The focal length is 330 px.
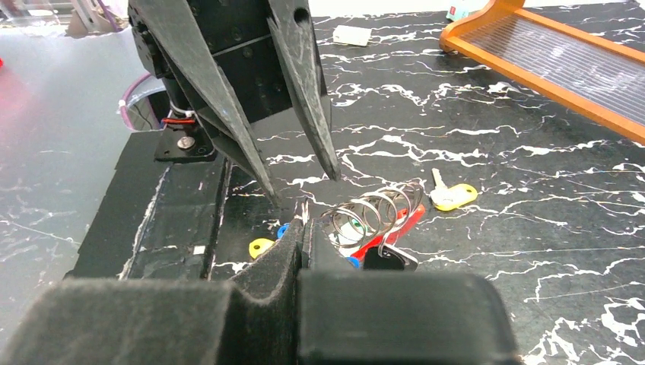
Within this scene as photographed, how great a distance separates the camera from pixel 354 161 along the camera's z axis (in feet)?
1.198

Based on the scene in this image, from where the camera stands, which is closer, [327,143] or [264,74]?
[327,143]

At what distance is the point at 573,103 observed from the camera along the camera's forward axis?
15.12 inches

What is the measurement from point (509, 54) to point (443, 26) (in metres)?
0.142

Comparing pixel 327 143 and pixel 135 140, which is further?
pixel 135 140

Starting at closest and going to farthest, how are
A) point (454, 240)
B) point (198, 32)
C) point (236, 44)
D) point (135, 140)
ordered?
point (198, 32)
point (236, 44)
point (454, 240)
point (135, 140)

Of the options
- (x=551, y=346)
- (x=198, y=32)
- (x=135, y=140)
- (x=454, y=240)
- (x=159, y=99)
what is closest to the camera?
(x=198, y=32)

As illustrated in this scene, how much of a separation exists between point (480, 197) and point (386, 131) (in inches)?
5.15

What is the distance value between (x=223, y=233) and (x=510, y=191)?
0.287 meters

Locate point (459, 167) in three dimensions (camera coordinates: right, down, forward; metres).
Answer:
(0.147, -0.020, 0.355)

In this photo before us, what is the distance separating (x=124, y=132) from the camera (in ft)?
1.351

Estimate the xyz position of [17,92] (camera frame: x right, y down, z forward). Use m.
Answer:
(-0.451, -0.138, 0.482)

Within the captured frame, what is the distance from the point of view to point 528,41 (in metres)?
0.495

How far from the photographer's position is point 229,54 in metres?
0.177

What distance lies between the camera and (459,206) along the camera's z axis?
1.043 ft

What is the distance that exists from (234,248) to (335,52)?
0.365 metres

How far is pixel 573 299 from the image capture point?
0.850ft

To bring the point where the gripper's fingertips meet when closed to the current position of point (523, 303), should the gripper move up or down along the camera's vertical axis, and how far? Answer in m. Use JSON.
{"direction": "down", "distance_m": 0.075}

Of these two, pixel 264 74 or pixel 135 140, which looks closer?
pixel 264 74

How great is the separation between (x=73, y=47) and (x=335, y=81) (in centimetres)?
47.3

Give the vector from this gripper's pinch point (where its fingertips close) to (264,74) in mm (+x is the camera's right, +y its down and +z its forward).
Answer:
(-27, -83, 44)

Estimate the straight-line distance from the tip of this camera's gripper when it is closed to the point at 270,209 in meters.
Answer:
0.182

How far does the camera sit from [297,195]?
336 millimetres

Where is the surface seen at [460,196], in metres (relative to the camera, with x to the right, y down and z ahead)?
(0.136, 0.011, 0.325)

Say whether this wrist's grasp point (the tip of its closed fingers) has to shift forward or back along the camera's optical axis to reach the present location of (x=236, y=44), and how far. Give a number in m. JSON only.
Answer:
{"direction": "forward", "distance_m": 0.027}

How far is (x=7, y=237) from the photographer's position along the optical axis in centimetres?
31.4

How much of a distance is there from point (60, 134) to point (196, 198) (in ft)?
0.751
